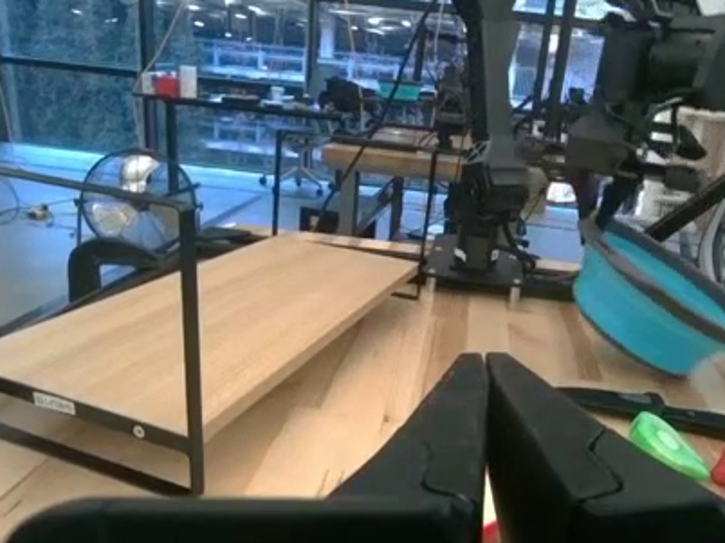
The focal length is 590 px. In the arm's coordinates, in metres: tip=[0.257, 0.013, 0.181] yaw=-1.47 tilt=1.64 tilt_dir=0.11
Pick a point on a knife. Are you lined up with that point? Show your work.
Knife: at (713, 424)
Going straight down, the gripper lands: below the picture
Gap right in the picture ≈ 0.232 m
Gap up in the picture ≈ 0.331 m
Picture right, in the arm's axes = (cos(yaw), sin(yaw)) = (cos(-1.47), sin(-1.47)) = (0.101, -0.995)
Picture up, in the arm's axes = (-sin(yaw), cos(yaw)) = (0.995, 0.101)
Move = gap right * picture right + gap up * picture up = 0.232 * (0.101, -0.995) + 0.331 * (0.995, 0.101) = (0.353, -0.197) m
Goal = tip + move = (0.257, 0.013) + (0.353, -0.197) = (0.610, -0.184) m
Distance to move = sqrt(0.353^2 + (-0.197)^2) = 0.404 m
Lined up (within 0.02 m)? 0.404 >= 0.02, so no
